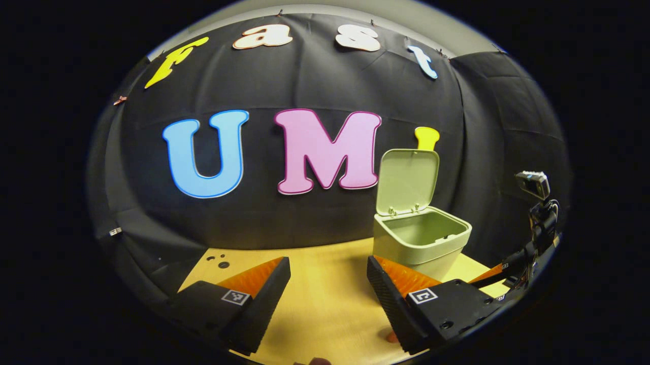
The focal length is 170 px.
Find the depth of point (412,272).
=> approximately 3.9 inches
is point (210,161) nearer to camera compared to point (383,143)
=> yes
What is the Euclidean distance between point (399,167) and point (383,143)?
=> approximately 7.4 inches
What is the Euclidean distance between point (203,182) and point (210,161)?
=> approximately 3.1 inches
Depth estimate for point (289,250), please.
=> approximately 24.5 inches
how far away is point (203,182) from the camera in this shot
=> approximately 15.7 inches
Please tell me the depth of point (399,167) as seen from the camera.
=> approximately 14.6 inches
